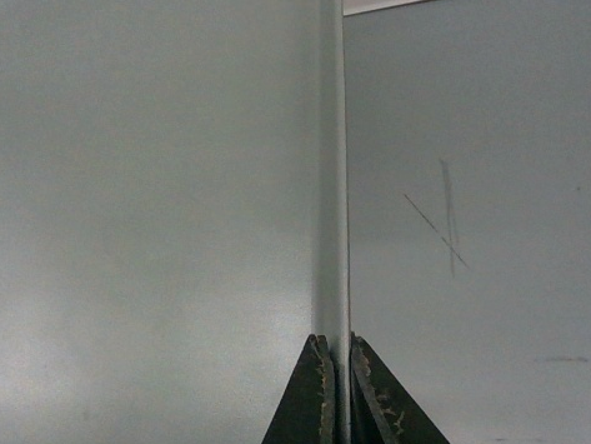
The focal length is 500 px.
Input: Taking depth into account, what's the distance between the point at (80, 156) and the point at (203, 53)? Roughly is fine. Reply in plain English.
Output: Straight line: 5 cm.
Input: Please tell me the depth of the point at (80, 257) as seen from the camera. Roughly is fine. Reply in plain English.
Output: 13 cm from the camera.
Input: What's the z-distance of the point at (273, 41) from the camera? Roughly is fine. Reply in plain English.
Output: Its depth is about 15 cm.
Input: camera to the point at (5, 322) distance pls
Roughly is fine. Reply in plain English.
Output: Maybe 13 cm.
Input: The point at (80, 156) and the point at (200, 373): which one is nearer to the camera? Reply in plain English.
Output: Pretty sure it's the point at (200, 373).
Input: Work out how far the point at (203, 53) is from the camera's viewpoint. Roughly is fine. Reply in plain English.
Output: Looks like 16 cm.
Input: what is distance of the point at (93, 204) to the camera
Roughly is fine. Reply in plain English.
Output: 14 cm, roughly.
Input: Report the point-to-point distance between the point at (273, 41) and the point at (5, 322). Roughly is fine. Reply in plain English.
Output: Around 11 cm.
